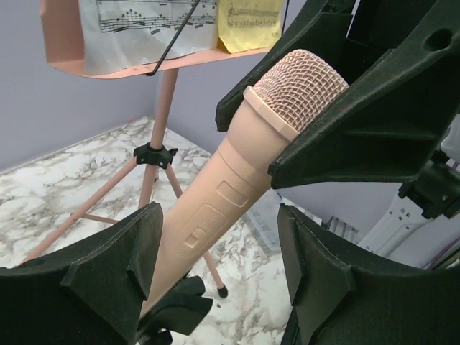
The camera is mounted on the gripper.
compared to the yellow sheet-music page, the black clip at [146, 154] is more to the left in this shot.
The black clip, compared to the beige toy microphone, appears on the left side in the image.
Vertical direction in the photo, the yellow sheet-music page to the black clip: down.
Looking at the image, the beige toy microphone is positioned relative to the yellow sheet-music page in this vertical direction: down.
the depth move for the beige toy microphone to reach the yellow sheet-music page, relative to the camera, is farther
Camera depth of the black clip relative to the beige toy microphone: farther.
